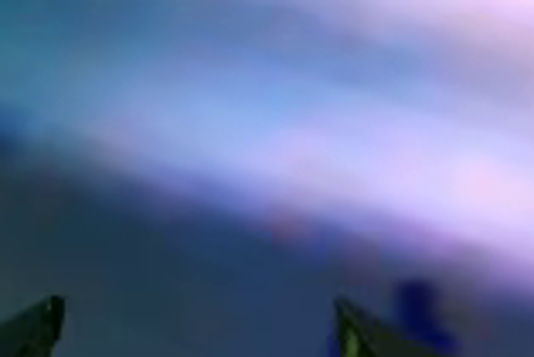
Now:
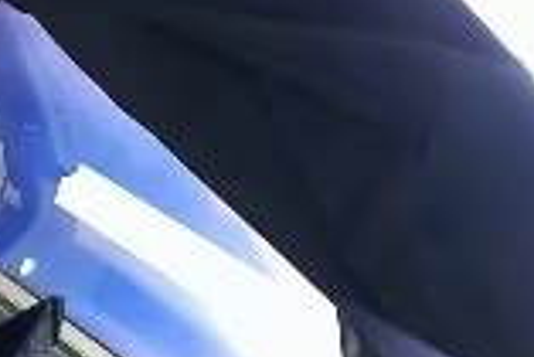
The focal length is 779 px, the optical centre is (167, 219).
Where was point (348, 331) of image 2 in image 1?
on the gripper
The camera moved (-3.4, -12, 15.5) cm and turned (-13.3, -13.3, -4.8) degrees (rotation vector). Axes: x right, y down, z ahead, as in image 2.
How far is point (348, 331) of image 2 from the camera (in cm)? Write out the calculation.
Match in image 1: it moves with the camera, so can't triangulate
Estimated depth ≈ 15.5 cm
